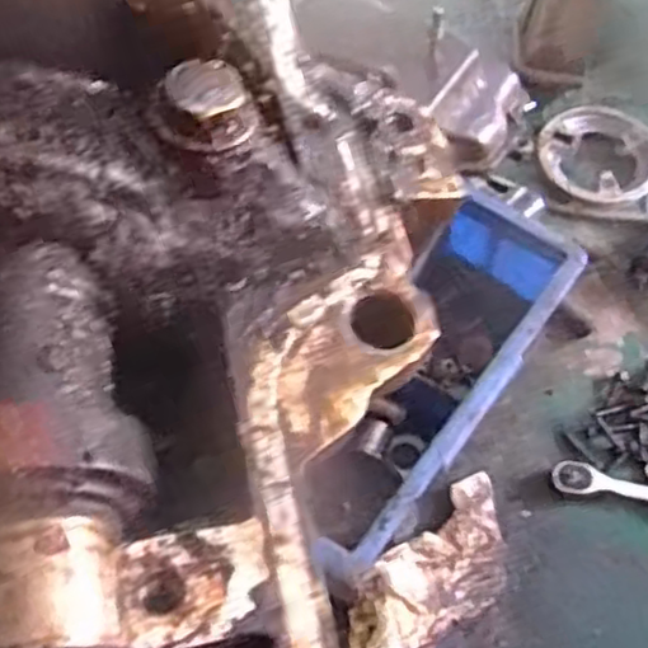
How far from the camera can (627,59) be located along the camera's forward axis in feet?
2.89

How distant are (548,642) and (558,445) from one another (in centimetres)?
15.7

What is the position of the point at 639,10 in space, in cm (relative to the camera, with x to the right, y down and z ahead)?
(34.4, -34.2, 91.1)

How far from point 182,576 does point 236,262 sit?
0.182ft

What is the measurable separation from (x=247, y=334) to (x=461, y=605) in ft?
1.70

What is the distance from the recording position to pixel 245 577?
129 millimetres

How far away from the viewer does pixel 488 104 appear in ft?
2.20

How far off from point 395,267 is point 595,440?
1.849 feet

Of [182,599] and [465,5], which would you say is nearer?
[182,599]

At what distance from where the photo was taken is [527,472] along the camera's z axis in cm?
67.7

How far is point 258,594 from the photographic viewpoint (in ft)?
0.42

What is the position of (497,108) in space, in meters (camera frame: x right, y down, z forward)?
(0.139, -0.173, 0.677)

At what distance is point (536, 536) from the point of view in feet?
2.13

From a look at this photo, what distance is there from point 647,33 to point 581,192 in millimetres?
248

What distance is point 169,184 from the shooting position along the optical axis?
0.471ft

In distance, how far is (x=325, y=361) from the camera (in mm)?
153

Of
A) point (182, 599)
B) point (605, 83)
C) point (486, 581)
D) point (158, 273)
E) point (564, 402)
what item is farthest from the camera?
point (605, 83)

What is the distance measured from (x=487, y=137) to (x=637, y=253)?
194mm

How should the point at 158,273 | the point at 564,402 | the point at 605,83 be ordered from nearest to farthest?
1. the point at 158,273
2. the point at 564,402
3. the point at 605,83

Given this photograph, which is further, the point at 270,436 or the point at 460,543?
the point at 460,543

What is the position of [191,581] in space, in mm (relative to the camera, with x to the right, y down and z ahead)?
(-20, 38, 128)

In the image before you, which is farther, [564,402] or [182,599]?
[564,402]

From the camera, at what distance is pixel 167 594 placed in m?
0.13
